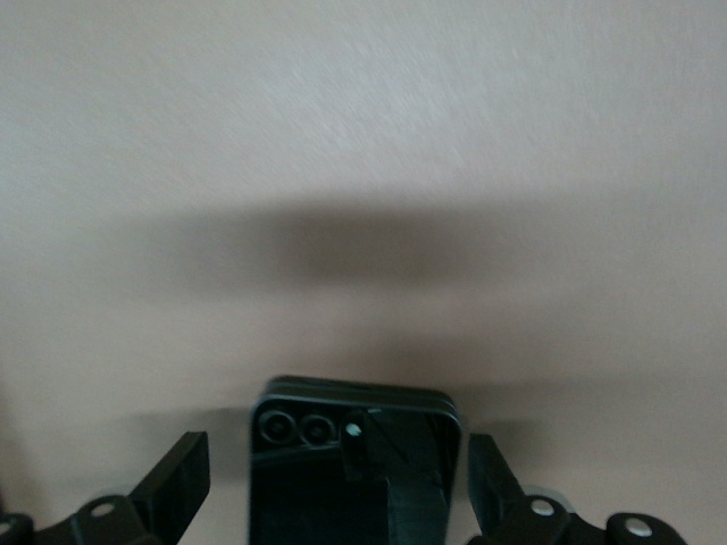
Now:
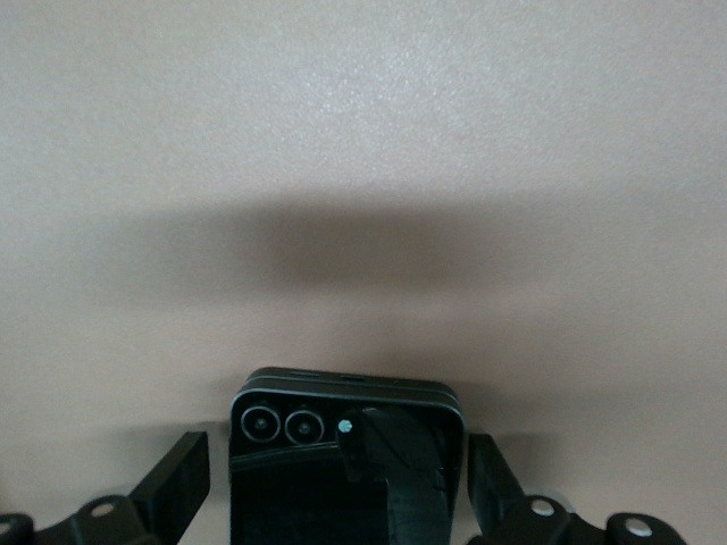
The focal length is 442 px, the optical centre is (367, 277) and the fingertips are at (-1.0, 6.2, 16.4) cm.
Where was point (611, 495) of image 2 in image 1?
[600, 480]
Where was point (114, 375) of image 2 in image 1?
[130, 367]
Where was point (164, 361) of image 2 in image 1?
[178, 353]
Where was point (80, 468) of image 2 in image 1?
[97, 455]
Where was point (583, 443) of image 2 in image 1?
[573, 431]
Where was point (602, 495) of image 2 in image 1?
[591, 480]
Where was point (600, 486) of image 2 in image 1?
[589, 471]
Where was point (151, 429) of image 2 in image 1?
[163, 418]
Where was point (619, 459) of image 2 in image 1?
[608, 446]
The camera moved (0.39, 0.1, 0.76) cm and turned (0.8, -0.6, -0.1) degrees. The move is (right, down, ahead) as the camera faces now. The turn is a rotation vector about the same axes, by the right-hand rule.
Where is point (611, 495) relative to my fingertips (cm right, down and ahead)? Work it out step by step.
Match in image 1: (600, 480)
Lens distortion: small
Corrected for the turn = (600, 480) rotated by (-0.8, 0.6, 0.1) degrees = (607, 489)
Shift in y = 489 - 495 = -6 px, too small to triangulate
Estimated depth ≈ 15.2 cm
Right of the camera ≈ 8.5 cm
Down from the camera ≈ 7.6 cm
From the fingertips = (right, down, depth) - fingertips = (8.5, 7.6, 15.2) - (-1.0, 6.2, 16.4) = (9.5, 1.4, -1.2) cm
Is that point where the fingertips would close? no
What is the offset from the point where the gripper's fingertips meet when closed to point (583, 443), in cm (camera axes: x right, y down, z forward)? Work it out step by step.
Match in image 1: (573, 431)
Lens distortion: small
Corrected for the turn = (573, 431) rotated by (-0.8, 0.6, 0.1) degrees = (579, 439)
Shift in x = 579 - 583 = -4 px, too small to triangulate
Estimated depth ≈ 14.8 cm
Right of the camera = (x - centre x) * depth / focal length = (583 - 367) * 14.8 / 442 = 7.2 cm
Down from the camera = (y - centre y) * depth / focal length = (443 - 277) * 14.8 / 442 = 5.6 cm
From the fingertips = (right, down, depth) - fingertips = (7.2, 5.6, 14.8) - (-1.0, 6.2, 16.4) = (8.2, -0.6, -1.6) cm
Is that point where the fingertips would close? no
